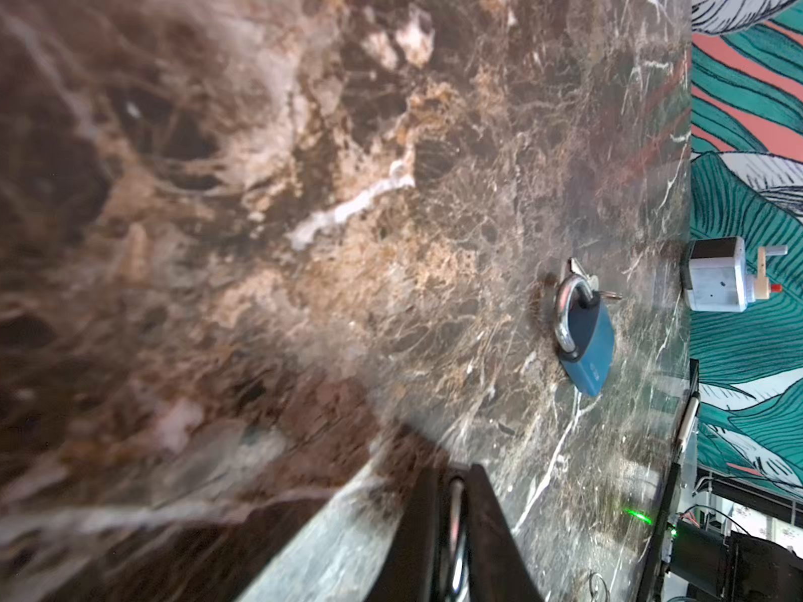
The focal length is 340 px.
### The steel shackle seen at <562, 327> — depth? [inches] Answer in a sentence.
The camera is separated from the steel shackle seen at <562, 327> by 6.7 in.

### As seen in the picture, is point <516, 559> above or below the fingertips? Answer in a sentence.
Point <516, 559> appears below the fingertips in the picture.

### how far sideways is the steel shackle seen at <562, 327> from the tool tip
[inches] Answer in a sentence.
The horizontal offset in the image from the tool tip to the steel shackle seen at <562, 327> is 2.3 in right.

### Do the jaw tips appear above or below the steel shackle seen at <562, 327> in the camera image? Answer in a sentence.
The jaw tips appear below the steel shackle seen at <562, 327> in the camera image.

